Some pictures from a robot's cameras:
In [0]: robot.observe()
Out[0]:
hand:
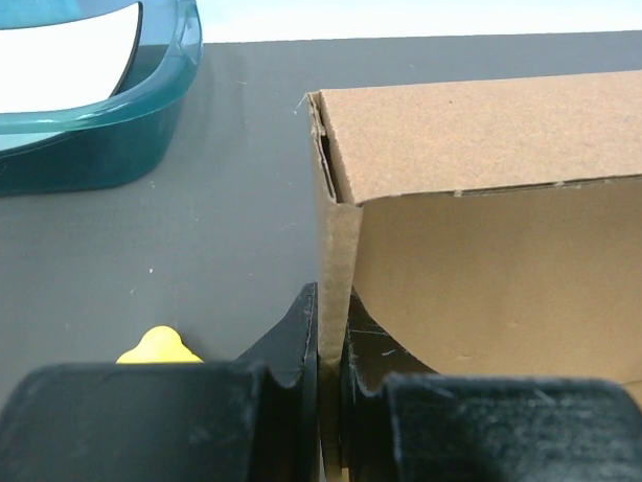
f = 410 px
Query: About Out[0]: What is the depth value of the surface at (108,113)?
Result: around 0.251 meters
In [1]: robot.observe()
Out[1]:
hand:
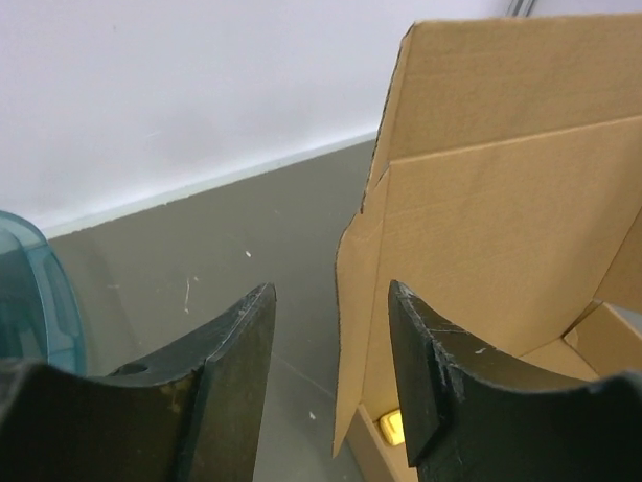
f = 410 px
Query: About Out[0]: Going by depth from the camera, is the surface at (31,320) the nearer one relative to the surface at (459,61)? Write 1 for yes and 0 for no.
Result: 1
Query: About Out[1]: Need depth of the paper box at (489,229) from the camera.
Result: around 0.242 meters
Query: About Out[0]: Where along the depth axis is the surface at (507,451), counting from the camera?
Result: around 0.030 meters
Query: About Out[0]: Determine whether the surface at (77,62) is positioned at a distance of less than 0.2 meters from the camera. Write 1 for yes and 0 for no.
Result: 0
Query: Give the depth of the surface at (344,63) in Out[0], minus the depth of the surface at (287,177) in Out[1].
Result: -0.088 meters
